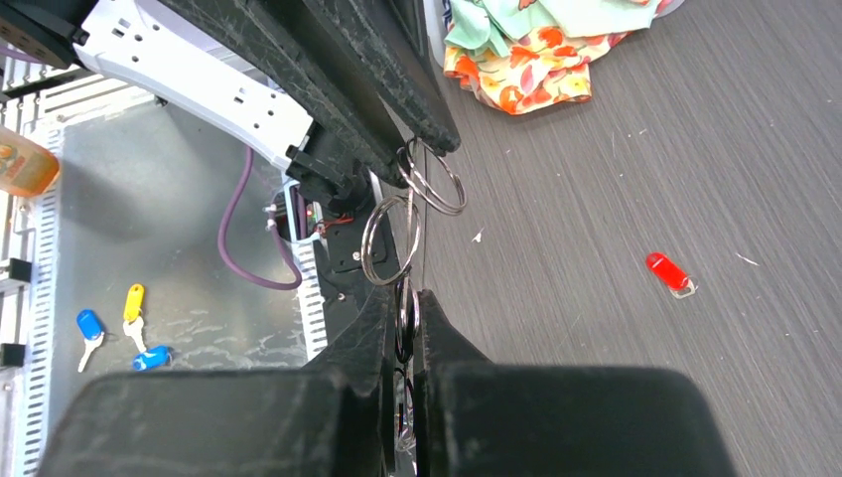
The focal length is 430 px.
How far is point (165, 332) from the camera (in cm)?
53.4
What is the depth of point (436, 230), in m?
0.527
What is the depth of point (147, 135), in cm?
63.8
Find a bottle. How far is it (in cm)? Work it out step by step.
Position in the image: (27, 161)
Opposite edges: (29, 140), (29, 196)
Span in pixels = 196 − 140 = 56 px
True span ≈ 7.9 cm
Depth = focal length × true span / span in pixels = 430 × 7.9 / 56 = 60.7 cm
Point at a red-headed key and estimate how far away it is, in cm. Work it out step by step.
Position in the image: (664, 268)
Opposite edges: (652, 253), (689, 295)
Span in pixels = √((689 − 652)² + (295 − 253)²) = 56 px
True span ≈ 5.8 cm
Depth = focal length × true span / span in pixels = 430 × 5.8 / 56 = 44.5 cm
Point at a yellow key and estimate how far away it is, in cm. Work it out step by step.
Position in the image: (135, 292)
Opposite edges: (130, 322), (137, 284)
Span in pixels = √((137 − 130)² + (322 − 284)²) = 39 px
True span ≈ 4.8 cm
Depth = focal length × true span / span in pixels = 430 × 4.8 / 39 = 52.9 cm
